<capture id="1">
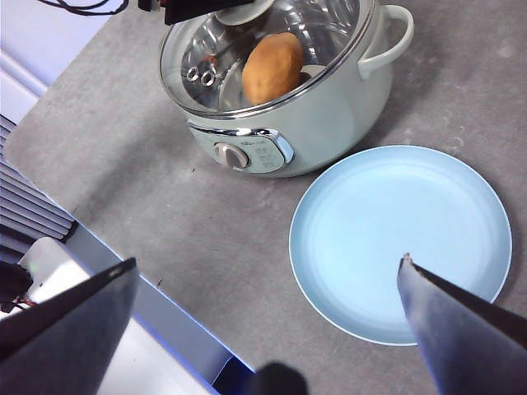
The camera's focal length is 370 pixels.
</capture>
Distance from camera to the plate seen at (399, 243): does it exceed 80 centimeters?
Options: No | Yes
No
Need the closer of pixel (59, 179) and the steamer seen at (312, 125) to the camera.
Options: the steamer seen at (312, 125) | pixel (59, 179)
the steamer seen at (312, 125)
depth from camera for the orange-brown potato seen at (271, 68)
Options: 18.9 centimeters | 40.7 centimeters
40.7 centimeters
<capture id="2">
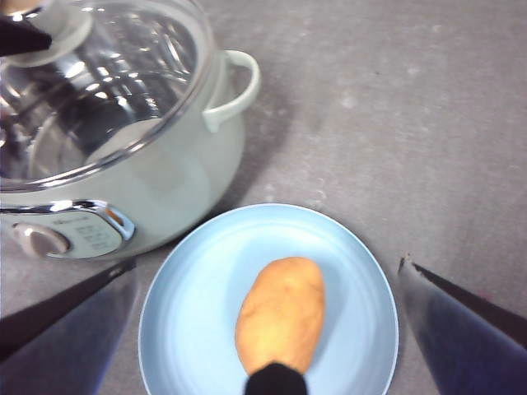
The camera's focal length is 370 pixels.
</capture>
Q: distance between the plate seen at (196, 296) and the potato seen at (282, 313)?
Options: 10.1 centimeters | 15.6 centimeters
10.1 centimeters
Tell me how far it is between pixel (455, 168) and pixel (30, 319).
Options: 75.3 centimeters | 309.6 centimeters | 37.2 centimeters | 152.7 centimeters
37.2 centimeters
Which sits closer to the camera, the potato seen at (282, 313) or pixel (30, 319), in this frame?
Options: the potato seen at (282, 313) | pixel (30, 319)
pixel (30, 319)
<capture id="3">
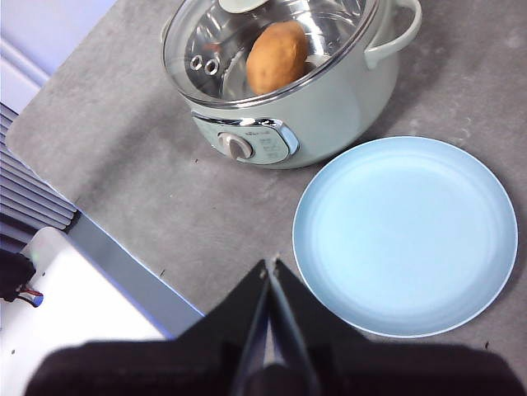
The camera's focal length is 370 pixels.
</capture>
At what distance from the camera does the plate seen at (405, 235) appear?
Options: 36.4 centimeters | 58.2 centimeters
36.4 centimeters
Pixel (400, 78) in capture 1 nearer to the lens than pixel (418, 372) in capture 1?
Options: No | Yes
No
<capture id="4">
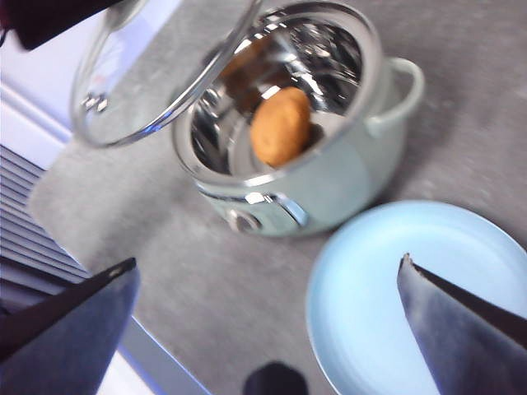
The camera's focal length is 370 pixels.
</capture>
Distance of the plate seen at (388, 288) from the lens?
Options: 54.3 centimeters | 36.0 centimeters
36.0 centimeters
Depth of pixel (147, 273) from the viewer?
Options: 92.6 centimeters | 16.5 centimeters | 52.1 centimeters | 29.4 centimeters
52.1 centimeters
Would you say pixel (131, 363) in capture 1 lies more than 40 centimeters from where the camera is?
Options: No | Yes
Yes
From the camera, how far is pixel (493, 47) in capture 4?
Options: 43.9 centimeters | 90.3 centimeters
43.9 centimeters
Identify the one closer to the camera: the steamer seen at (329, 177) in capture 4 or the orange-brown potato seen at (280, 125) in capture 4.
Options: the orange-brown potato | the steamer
the steamer
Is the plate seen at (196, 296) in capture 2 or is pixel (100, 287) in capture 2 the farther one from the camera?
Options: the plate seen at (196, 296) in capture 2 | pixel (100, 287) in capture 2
the plate seen at (196, 296) in capture 2
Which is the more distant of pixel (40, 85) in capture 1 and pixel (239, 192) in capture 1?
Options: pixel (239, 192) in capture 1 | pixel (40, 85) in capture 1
pixel (40, 85) in capture 1
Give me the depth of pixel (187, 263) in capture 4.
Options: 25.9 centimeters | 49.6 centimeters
49.6 centimeters
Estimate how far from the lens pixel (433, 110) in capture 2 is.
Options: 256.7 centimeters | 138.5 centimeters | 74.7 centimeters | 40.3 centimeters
40.3 centimeters
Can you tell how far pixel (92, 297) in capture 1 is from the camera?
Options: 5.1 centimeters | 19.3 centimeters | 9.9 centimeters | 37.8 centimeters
9.9 centimeters
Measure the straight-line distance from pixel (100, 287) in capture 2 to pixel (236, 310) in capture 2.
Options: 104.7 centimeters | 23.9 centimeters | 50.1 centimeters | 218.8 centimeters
23.9 centimeters
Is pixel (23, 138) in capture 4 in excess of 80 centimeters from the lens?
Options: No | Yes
Yes
